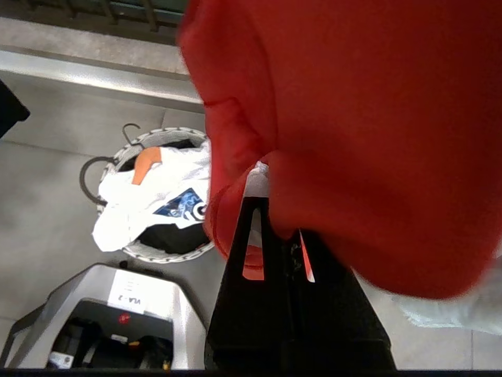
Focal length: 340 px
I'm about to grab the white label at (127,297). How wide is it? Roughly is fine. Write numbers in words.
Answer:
Ninety-one millimetres.
